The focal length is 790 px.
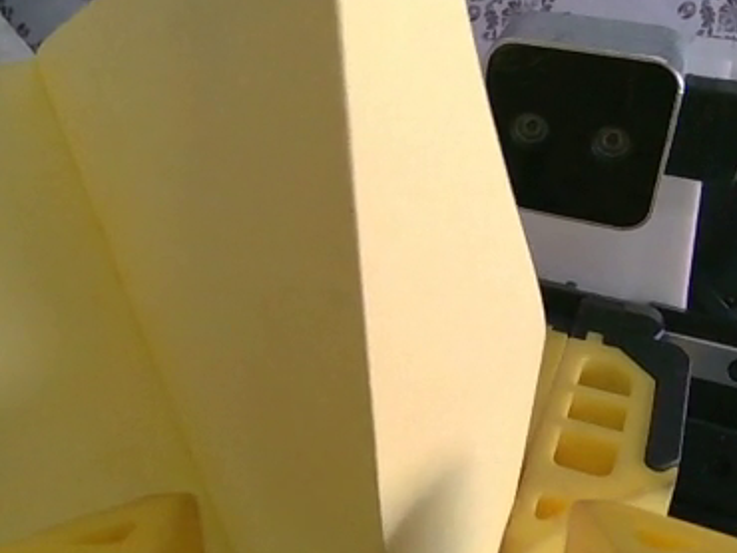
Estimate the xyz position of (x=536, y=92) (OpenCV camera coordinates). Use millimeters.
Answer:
(37, -41, 171)

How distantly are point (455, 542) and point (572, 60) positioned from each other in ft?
0.34

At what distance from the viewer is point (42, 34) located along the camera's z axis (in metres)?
0.79

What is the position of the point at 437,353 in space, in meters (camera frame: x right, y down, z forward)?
(0.008, 0.009, 0.089)

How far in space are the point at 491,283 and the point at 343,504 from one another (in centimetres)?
3.3

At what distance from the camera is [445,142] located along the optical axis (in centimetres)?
7.9

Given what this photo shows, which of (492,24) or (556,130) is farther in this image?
(492,24)

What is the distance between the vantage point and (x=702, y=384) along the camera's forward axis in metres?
0.19

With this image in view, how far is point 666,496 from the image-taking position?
0.14 m

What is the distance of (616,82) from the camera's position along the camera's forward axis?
0.535 feet

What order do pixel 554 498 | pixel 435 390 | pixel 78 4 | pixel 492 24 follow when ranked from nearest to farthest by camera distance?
pixel 435 390 → pixel 554 498 → pixel 492 24 → pixel 78 4

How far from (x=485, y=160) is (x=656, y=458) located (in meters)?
0.08

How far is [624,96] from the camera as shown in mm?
164

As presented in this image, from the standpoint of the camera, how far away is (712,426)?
0.19 meters

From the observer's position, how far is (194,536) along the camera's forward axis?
0.09 metres

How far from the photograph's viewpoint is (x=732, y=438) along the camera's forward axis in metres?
0.18

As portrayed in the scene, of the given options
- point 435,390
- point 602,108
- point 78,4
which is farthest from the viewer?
point 78,4

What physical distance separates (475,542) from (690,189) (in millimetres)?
107

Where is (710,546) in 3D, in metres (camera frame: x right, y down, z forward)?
(0.034, 0.027, 0.078)

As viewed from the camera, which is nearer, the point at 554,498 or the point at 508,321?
the point at 508,321

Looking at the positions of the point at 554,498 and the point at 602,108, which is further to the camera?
the point at 602,108

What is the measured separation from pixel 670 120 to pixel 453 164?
0.330 feet

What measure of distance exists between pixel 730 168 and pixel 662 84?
0.03 m
